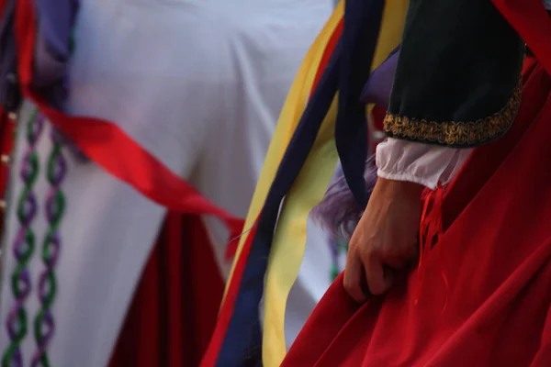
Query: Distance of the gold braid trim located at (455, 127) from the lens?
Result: about 126.9 cm
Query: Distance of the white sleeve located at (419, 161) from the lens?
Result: about 129.7 cm
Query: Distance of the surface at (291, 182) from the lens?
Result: about 162.5 cm
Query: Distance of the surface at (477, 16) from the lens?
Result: about 126.1 cm
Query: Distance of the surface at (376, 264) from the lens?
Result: about 134.8 cm
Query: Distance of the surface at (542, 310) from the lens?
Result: about 121.1 cm
